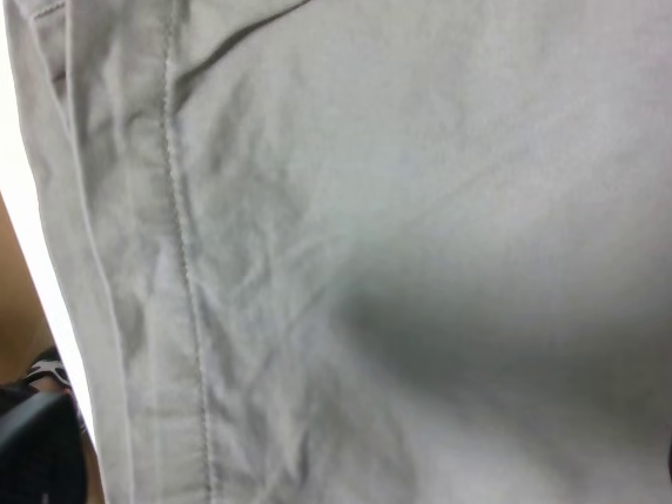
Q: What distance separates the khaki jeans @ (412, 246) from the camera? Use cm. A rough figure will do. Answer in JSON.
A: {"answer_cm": 19}
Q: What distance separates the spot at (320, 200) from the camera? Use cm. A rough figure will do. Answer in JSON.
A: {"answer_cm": 19}
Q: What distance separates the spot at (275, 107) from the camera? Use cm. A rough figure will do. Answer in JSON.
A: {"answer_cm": 18}
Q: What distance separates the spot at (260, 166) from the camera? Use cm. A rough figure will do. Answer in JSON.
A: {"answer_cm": 19}
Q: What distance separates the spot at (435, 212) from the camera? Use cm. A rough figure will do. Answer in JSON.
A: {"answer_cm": 18}
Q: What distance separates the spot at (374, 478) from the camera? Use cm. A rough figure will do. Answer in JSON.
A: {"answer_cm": 21}
